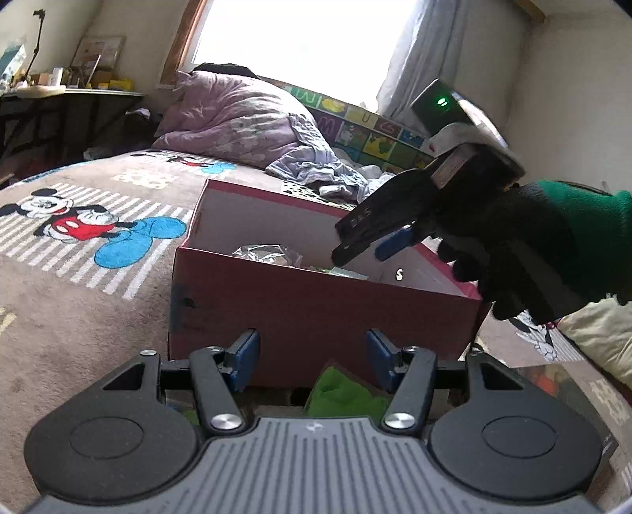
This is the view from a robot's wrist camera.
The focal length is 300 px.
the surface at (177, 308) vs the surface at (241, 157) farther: the surface at (241, 157)
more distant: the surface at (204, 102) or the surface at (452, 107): the surface at (204, 102)
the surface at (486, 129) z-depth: 0.149 meters
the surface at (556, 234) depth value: 0.122 meters
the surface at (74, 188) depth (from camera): 0.437 meters
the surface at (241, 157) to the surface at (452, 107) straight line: 0.996 meters
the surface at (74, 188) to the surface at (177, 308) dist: 0.510 meters
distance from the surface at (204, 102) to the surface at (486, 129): 1.193 meters
